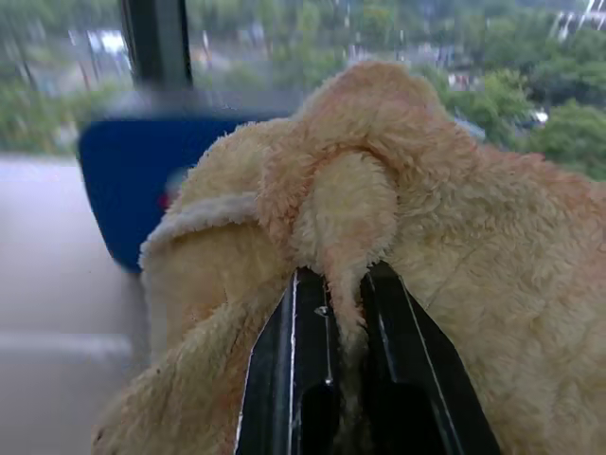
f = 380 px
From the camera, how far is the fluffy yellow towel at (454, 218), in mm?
Roughly 94 millimetres.
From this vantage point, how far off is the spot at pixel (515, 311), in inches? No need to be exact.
Maybe 3 inches.
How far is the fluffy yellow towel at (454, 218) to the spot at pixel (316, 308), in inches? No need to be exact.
About 2 inches, straight-line.
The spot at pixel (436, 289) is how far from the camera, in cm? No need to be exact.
Close to 9 centimetres.
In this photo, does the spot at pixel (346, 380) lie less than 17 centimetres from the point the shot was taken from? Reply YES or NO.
YES.
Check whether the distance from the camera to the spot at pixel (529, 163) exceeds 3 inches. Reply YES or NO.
YES.
